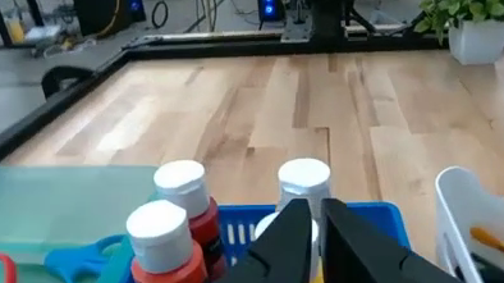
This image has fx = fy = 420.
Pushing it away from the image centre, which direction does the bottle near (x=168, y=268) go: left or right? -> left
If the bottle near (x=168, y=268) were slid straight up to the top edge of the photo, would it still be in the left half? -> yes
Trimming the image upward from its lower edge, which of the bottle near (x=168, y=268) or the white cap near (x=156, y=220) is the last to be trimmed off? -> the white cap
